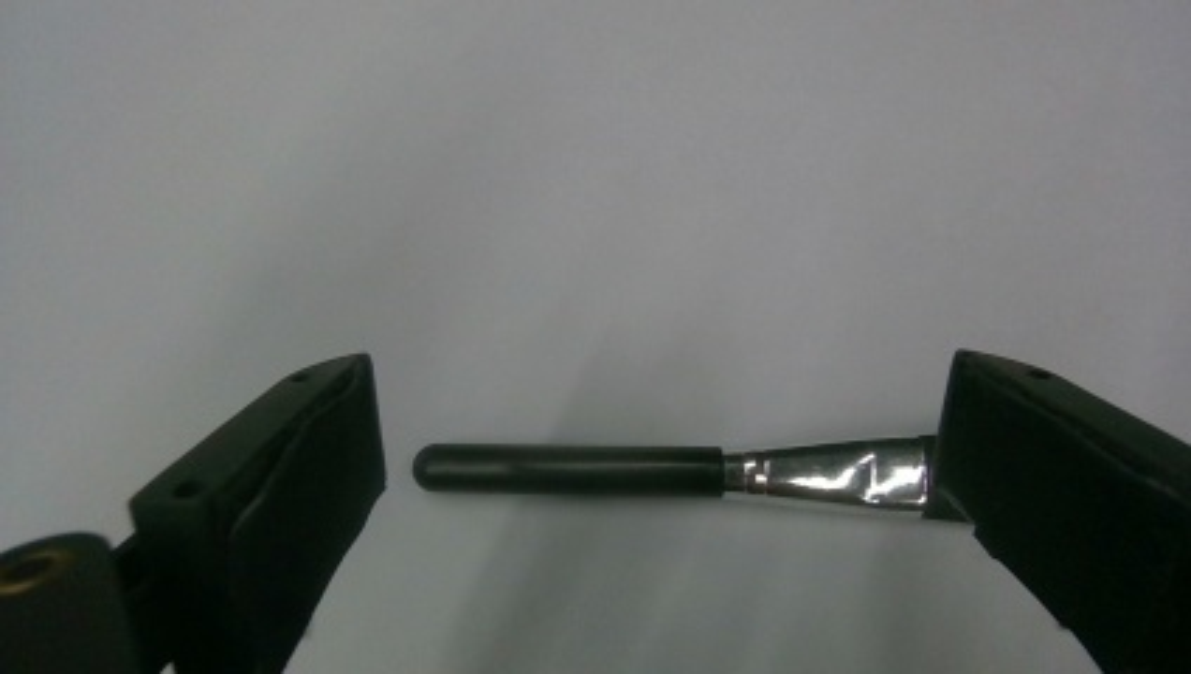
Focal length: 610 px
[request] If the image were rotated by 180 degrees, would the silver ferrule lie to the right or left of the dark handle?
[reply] Left.
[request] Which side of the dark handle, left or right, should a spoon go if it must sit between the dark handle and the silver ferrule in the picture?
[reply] Right.
